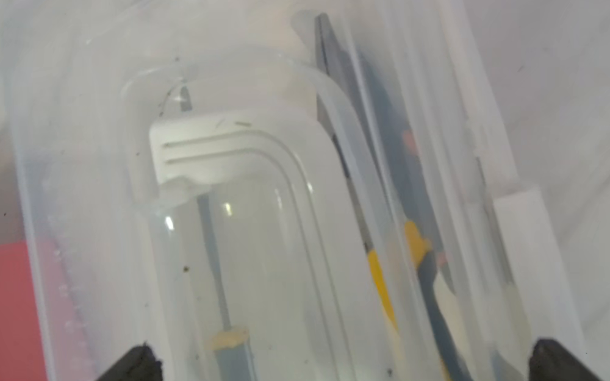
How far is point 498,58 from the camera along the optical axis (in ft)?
0.593

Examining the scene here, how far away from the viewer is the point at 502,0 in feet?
0.579

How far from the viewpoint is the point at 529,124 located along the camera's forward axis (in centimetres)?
17.7

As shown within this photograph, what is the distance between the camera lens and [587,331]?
0.177 meters

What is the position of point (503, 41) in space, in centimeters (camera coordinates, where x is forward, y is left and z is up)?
(17.9, -9.3, 6.5)

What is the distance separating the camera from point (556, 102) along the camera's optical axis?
171 millimetres

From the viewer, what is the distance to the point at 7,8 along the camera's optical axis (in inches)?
15.11

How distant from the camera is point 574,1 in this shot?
163 mm

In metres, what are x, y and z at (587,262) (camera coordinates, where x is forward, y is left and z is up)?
(0.173, -0.122, -0.028)

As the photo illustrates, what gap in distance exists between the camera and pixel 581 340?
0.176 m

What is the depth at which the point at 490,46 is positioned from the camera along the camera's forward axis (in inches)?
7.15

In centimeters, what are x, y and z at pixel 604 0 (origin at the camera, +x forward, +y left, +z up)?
(15.7, -12.8, 7.6)
